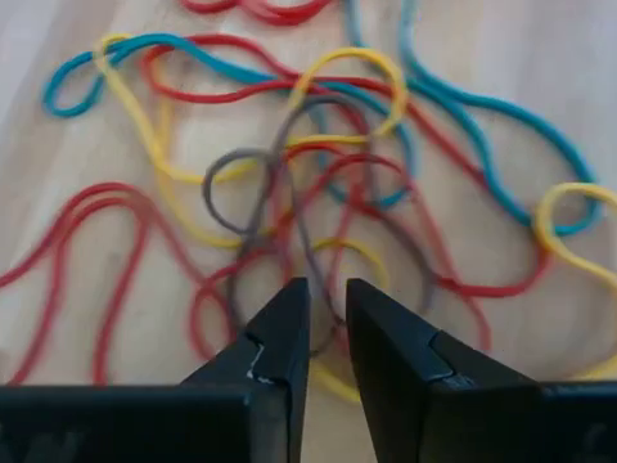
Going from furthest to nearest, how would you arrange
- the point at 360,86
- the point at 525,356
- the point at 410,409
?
the point at 360,86
the point at 525,356
the point at 410,409

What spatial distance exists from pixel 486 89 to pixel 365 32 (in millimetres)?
45

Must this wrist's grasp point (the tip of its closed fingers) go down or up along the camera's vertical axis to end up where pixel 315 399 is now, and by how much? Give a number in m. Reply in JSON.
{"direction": "down", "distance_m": 0.027}

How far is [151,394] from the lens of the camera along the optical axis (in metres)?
0.03

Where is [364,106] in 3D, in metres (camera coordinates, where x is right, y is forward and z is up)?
(0.018, 0.135, 0.040)

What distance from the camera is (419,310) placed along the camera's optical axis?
116mm

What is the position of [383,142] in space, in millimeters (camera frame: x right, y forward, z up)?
(23, 131, 28)

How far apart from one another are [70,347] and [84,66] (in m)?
0.10

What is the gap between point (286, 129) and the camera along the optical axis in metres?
0.14

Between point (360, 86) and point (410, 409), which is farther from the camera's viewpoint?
point (360, 86)

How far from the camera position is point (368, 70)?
0.14 m

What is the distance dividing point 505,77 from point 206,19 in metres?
0.11

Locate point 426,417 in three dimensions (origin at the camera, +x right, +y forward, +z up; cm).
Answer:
(1.8, 6.3, -2.8)

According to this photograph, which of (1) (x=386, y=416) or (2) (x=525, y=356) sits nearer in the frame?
(1) (x=386, y=416)

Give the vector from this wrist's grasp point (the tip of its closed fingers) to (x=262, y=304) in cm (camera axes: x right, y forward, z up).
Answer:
(-2.0, 1.1, -0.3)

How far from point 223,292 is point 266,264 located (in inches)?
0.60

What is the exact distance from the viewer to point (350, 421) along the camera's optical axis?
110 mm

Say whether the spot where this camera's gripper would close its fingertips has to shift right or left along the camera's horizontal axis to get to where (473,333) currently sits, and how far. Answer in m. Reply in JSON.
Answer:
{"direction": "right", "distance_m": 0.037}

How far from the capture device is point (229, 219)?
12.9 centimetres

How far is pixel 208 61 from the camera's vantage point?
143 millimetres

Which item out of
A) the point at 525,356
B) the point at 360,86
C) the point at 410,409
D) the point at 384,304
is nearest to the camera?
the point at 410,409

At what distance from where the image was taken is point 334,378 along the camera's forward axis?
11.3 cm

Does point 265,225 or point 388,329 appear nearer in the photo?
point 388,329

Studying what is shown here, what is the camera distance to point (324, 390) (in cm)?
11.2

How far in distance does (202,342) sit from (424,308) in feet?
0.21

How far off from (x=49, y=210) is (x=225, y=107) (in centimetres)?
6.8

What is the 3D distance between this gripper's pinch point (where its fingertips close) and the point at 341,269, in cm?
1.4
